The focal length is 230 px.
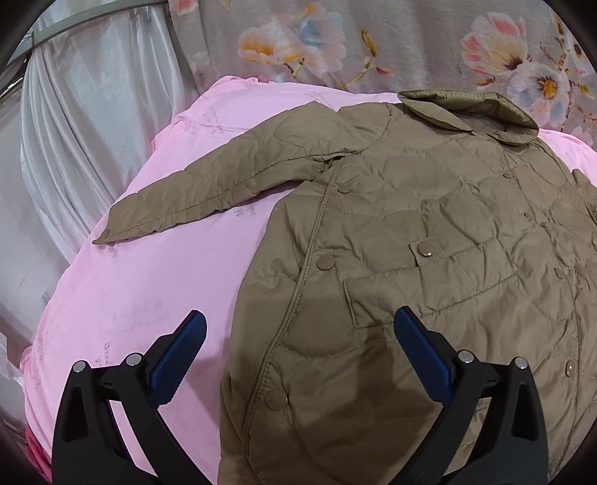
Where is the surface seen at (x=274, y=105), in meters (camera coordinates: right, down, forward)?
(-0.046, -0.267, 0.387)

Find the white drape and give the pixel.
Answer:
(75, 123)

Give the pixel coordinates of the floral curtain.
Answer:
[410,41]

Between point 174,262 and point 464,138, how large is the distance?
0.44 meters

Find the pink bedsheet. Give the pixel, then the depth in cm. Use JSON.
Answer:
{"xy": [123, 299], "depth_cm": 20.7}

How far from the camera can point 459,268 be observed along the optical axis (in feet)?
0.45

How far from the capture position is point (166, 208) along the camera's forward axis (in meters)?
0.29

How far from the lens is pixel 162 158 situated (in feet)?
1.21

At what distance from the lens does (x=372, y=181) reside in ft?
0.71

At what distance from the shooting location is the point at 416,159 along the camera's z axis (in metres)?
0.24

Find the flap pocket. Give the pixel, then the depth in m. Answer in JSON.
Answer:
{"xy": [429, 276], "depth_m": 0.140}

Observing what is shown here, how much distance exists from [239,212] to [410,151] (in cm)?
22.6

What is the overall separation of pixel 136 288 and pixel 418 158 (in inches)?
14.44

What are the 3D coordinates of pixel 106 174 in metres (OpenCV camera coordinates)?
(-0.384, -0.139, 0.326)

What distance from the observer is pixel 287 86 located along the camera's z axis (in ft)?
1.50

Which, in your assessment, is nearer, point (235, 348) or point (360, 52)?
point (235, 348)

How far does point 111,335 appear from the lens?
17.7 cm

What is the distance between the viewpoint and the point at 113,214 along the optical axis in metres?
0.31

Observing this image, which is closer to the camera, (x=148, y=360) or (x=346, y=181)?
(x=148, y=360)

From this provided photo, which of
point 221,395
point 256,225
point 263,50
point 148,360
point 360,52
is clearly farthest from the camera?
point 263,50

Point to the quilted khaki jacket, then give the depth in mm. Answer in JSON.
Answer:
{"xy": [429, 239], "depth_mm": 159}

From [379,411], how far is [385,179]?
0.20 meters
